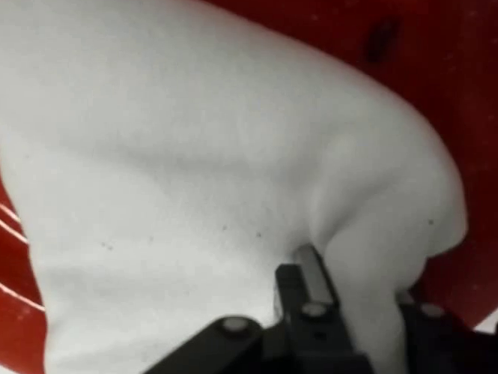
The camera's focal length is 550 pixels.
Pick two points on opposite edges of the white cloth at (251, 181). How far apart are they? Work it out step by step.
Real span ≈ 13.6 cm
Endpoints: (30, 241), (433, 132)
Apparent span = √((433 - 30)² + (241 - 132)²) = 417 px
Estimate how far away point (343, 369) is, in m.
0.100
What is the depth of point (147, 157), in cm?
16.6
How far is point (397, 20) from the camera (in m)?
0.151
